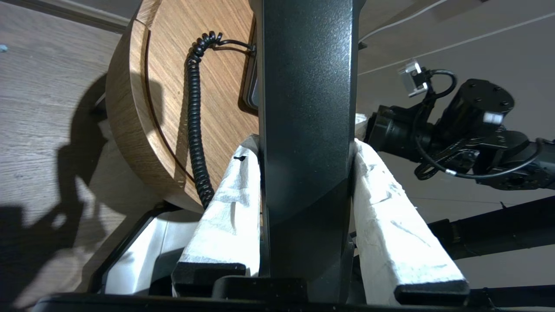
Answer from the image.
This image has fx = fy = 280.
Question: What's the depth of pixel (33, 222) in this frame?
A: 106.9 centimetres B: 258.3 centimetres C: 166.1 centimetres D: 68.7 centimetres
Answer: D

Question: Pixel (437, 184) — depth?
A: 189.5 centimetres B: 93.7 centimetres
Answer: B

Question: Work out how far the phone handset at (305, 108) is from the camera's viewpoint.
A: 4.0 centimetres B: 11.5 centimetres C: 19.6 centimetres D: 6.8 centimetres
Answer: B

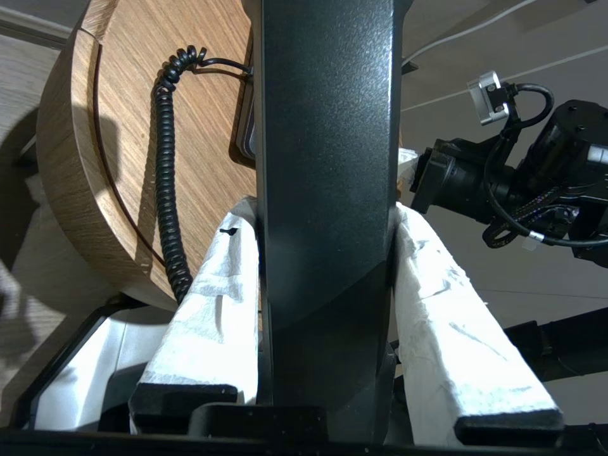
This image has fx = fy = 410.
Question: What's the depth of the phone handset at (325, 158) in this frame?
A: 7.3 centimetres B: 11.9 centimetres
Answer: B

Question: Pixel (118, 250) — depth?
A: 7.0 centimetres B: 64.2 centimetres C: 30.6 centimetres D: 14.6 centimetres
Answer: C

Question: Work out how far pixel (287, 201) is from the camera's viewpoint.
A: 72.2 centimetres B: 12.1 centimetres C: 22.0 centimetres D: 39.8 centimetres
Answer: B

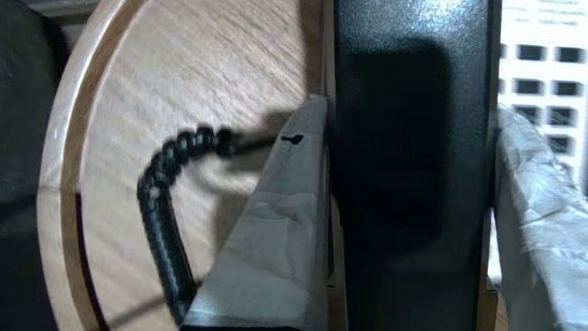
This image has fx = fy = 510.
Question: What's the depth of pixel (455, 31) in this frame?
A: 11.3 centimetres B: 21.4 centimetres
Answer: A

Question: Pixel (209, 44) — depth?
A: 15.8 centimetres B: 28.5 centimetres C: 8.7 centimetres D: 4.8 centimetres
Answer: B

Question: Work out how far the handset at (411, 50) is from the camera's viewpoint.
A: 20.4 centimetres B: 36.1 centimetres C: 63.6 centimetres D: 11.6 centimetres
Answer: D

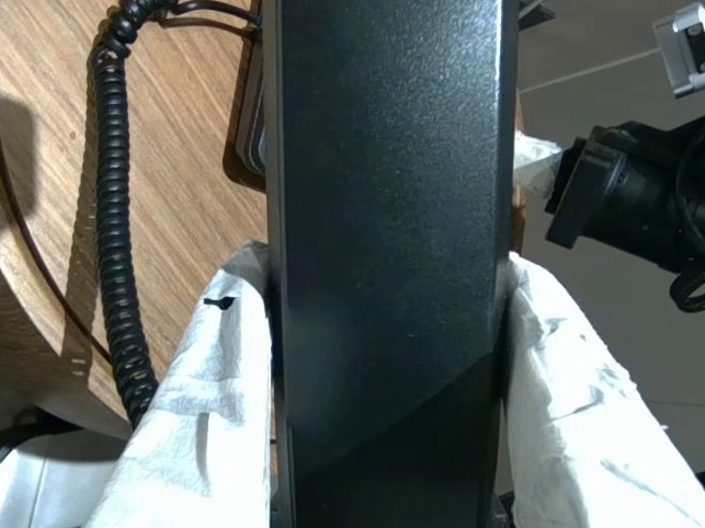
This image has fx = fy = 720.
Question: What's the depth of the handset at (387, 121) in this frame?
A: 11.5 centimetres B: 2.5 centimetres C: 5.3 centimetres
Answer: A

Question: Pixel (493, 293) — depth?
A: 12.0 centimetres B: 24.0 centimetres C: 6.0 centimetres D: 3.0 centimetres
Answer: A

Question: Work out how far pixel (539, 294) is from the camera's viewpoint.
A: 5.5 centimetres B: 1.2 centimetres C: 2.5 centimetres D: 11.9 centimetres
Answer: D

